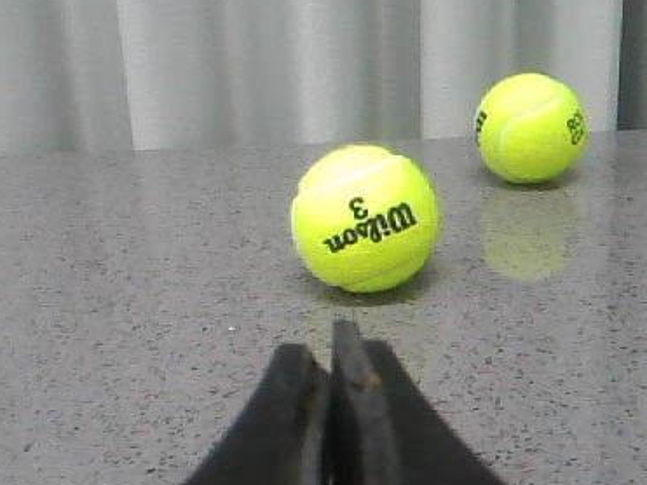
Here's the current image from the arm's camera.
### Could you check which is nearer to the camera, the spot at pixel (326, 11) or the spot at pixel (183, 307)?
the spot at pixel (183, 307)

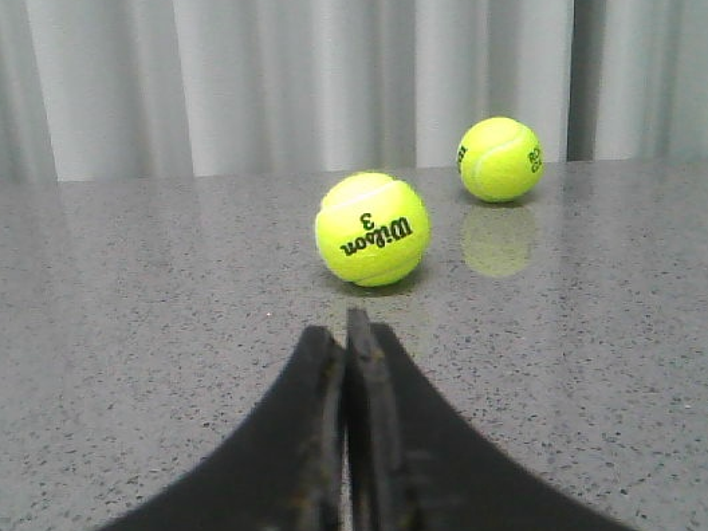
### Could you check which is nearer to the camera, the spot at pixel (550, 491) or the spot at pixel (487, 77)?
the spot at pixel (550, 491)

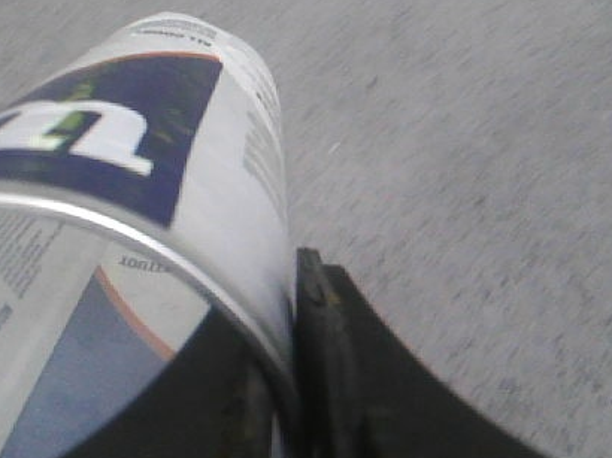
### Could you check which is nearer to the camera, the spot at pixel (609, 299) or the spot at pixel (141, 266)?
the spot at pixel (141, 266)

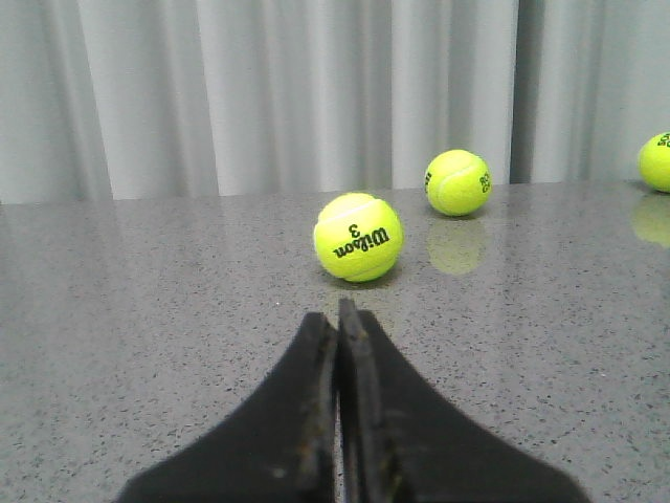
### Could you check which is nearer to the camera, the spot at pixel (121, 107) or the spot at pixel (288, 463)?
the spot at pixel (288, 463)

